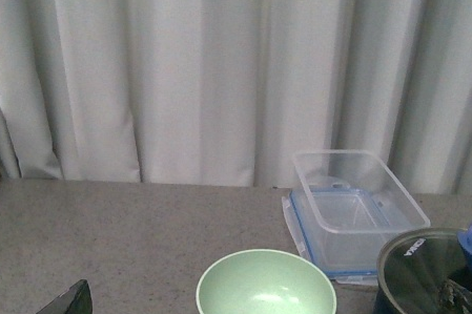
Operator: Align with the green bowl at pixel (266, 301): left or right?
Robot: right
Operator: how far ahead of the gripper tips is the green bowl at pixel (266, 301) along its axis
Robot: about 26.4 cm
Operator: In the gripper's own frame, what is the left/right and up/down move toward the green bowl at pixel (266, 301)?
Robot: right: 4.1 cm; down: 26.1 cm
